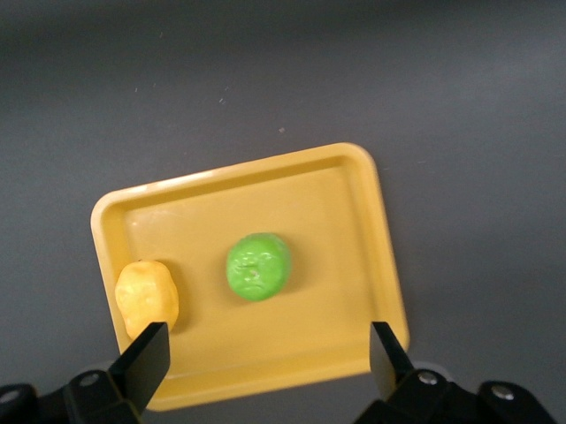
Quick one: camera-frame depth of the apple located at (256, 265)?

34.5 centimeters.

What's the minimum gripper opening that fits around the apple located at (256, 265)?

6.8 centimeters.

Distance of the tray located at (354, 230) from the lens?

40.6 centimeters.

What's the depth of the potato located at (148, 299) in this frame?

35.3 centimeters.

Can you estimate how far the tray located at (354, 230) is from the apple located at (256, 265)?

13.0 centimeters.

